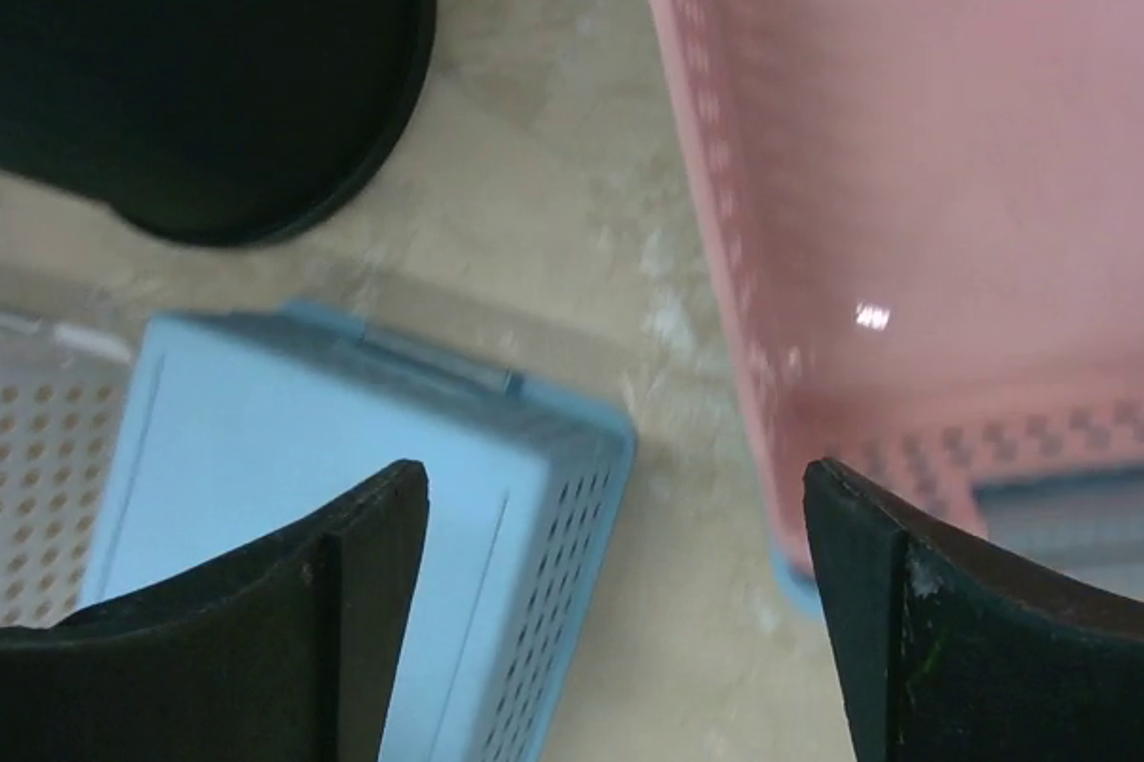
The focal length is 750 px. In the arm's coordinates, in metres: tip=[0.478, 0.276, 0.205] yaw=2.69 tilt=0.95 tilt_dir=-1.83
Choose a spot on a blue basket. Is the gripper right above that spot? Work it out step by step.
Blue basket: at (259, 413)
Going straight down, the gripper lands at: (729, 442)
Error right in the picture ≈ -0.177 m
Error up in the picture ≈ 0.014 m
Picture right, in the arm's axes = (cos(yaw), sin(yaw)) = (cos(2.69), sin(2.69)) = (-0.900, 0.436)
Picture up, in the arm's axes = (-sin(yaw), cos(yaw)) = (-0.436, -0.900)
Move = error right × picture right + error up × picture up = -0.177 × (-0.900, 0.436) + 0.014 × (-0.436, -0.900) = (0.153, -0.090) m
Target = tip + move = (0.478, 0.276) + (0.153, -0.090) = (0.631, 0.186) m
Distance to move = √(0.153² + (-0.090)²) = 0.178 m
Lined up (within 0.02 m)? 0.178 ≥ 0.02, so no
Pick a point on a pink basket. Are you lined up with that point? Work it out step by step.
Pink basket: at (947, 128)
Going straight down, the gripper lands at: (729, 442)
Error right in the picture ≈ 0.093 m
Error up in the picture ≈ 0.129 m
Picture right, in the arm's axes = (cos(yaw), sin(yaw)) = (cos(2.69), sin(2.69)) = (-0.900, 0.436)
Picture up, in the arm's axes = (-sin(yaw), cos(yaw)) = (-0.436, -0.900)
Move = error right × picture right + error up × picture up = 0.093 × (-0.900, 0.436) + 0.129 × (-0.436, -0.900) = (-0.140, -0.076) m
Target = tip + move = (0.478, 0.276) + (-0.140, -0.076) = (0.338, 0.200) m
Distance to move = √((-0.140)² + (-0.076)²) = 0.159 m
Lined up (within 0.02 m)? 0.159 ≥ 0.02, so no
